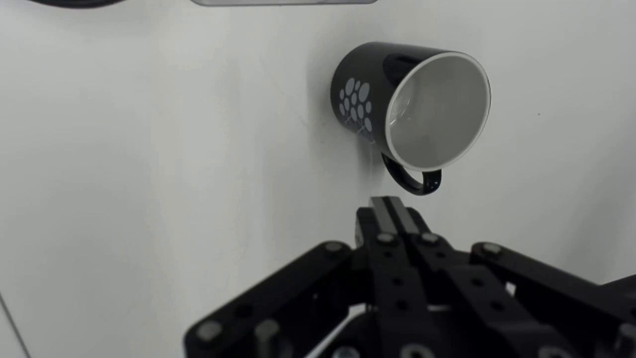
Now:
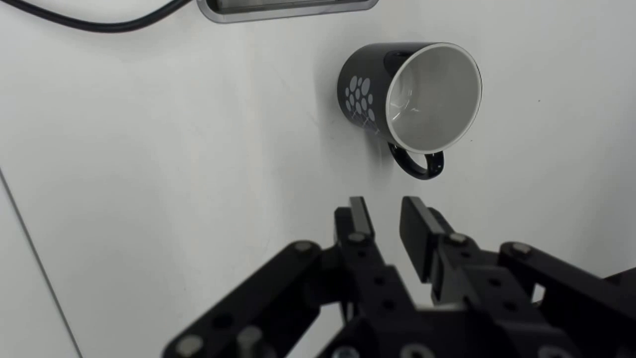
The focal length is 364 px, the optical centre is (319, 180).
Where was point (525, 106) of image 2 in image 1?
[525, 119]
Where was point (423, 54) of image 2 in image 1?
[430, 64]
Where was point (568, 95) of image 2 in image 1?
[569, 110]
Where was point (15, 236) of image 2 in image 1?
out of view
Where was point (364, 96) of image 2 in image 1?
[362, 103]
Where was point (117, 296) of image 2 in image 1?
[73, 302]
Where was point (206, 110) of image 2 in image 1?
[183, 103]
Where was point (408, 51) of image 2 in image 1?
[413, 58]
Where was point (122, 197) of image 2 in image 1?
[82, 195]
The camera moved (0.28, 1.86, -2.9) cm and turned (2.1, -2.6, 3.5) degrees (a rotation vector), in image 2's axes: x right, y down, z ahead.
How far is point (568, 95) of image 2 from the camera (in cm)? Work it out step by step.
Match in image 1: (569, 110)
Lens distortion: small
Corrected for the turn = (569, 110) rotated by (-2.1, 2.6, -3.5) degrees = (588, 106)
Shift in x = 588 - 568 = 20 px
Pixels from centre = 588 - 319 = 269 px
Depth = (focal length · move right - pixels from centre · move ahead) / shift = (364 · 0.28 - 269 · (-2.9)) / 20 = (101.92 - (-780.1)) / 20 = 882.02 / 20 = 44.1 cm
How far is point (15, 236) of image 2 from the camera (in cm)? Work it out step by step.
Match in image 1: out of view, so can't triangulate
Depth ≈ 30.3 cm
